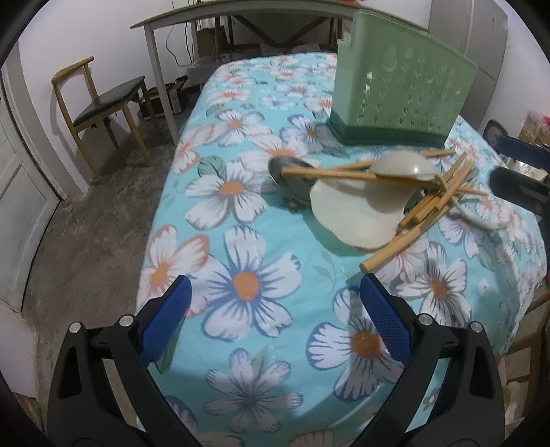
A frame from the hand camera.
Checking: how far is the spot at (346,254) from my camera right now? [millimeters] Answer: Roughly 128 mm.
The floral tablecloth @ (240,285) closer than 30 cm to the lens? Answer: Yes.
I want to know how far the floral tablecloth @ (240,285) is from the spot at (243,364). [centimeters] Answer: Roughly 4.5 cm.
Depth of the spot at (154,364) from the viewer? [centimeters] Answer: Roughly 8.3 cm.
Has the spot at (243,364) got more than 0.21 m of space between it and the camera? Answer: No.
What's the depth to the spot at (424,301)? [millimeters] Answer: Roughly 107 mm.
